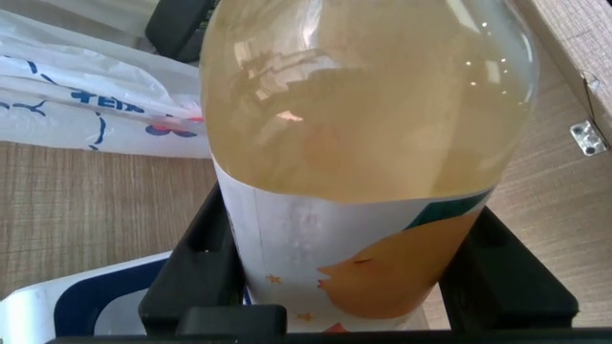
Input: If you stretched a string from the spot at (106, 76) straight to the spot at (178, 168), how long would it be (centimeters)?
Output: roughly 8.5 centimeters
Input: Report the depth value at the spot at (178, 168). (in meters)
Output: roughly 0.235 meters
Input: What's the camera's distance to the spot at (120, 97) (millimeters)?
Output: roughly 172 millimeters
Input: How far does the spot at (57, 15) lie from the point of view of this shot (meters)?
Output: roughly 0.220 meters
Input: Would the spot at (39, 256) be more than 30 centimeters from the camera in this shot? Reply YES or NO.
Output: NO
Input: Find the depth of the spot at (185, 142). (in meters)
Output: roughly 0.220 meters
